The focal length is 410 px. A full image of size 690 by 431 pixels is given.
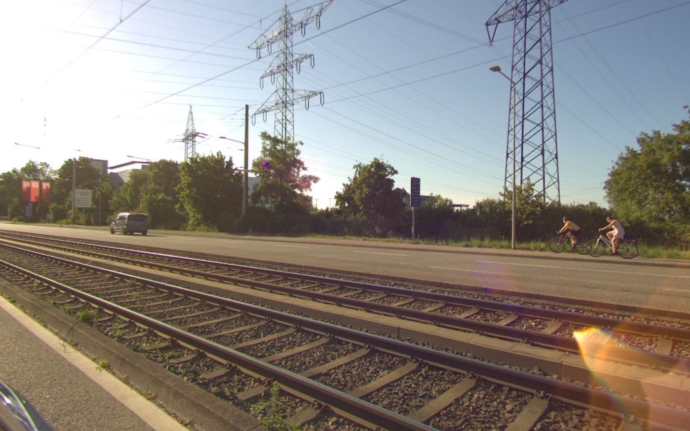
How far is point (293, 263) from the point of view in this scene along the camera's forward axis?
13.5m

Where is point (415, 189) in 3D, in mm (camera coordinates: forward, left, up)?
(25637, -4465, 1610)

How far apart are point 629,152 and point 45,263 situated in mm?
29845

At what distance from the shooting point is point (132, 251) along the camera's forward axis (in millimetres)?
17432

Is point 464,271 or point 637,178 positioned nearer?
point 464,271

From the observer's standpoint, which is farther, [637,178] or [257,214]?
[257,214]

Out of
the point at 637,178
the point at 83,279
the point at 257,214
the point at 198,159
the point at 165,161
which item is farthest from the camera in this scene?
the point at 165,161

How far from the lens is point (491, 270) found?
40.1 ft

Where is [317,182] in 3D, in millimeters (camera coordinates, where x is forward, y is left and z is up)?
(38884, 2610, 3081)

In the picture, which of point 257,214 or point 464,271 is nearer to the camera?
point 464,271

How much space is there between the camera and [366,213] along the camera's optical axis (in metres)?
30.7

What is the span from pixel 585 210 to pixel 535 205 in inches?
101

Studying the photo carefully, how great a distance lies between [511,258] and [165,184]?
196ft

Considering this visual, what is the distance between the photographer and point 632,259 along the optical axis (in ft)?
50.5

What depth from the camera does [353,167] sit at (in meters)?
29.6

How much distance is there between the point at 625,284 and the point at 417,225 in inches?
668

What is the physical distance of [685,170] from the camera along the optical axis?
76.0 ft

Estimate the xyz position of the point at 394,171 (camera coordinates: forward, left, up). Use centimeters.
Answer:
(2890, -351, 307)

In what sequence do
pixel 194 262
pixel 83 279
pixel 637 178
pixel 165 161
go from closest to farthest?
pixel 83 279
pixel 194 262
pixel 637 178
pixel 165 161

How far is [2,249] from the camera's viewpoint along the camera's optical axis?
807 inches

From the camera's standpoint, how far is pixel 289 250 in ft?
62.7

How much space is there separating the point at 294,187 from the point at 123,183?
44.9 meters

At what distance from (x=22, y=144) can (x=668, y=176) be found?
38.3 meters
